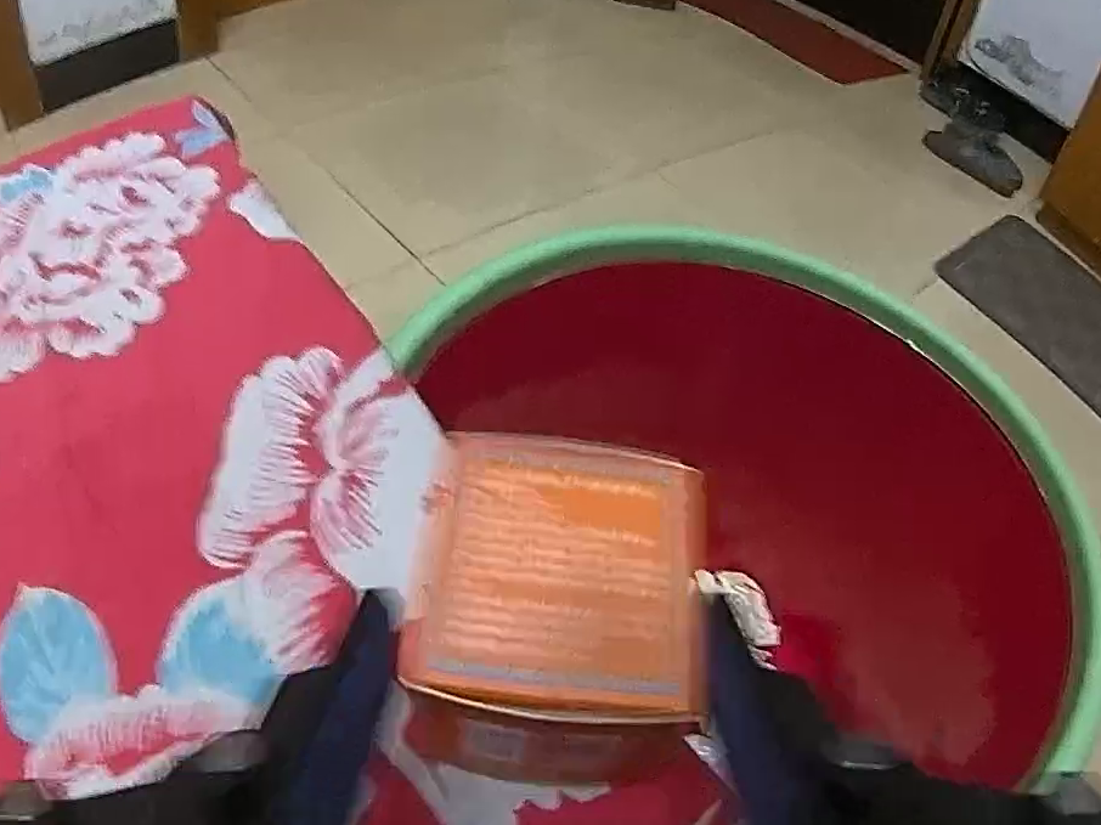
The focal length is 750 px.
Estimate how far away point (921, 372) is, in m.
0.261
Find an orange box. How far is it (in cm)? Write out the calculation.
Pixel: (552, 631)
Edges: (414, 601), (698, 620)
Apparent size = √((698 − 414)² + (620 − 601)²) = 285 px
Actual size ≈ 4.5 cm
Depth = focal length × actual size / apparent size = 750 × 4.5 / 285 = 11.8 cm
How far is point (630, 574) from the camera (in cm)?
11.9
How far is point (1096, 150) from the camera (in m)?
1.233
